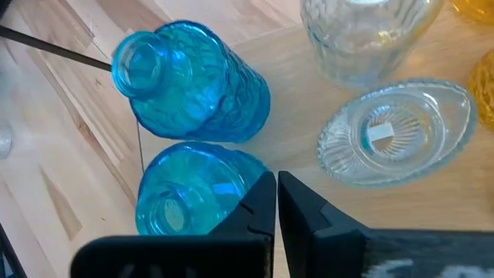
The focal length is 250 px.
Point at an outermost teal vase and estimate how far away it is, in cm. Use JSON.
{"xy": [196, 93], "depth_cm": 11.9}
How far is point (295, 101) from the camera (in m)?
0.194
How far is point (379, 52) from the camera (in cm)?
11.1
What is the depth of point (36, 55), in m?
0.365
